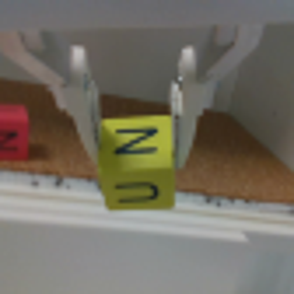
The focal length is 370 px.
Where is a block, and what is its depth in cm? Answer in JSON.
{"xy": [134, 169], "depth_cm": 16.7}
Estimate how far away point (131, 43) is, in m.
0.55
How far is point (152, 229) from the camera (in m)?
0.26
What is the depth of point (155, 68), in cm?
56.4
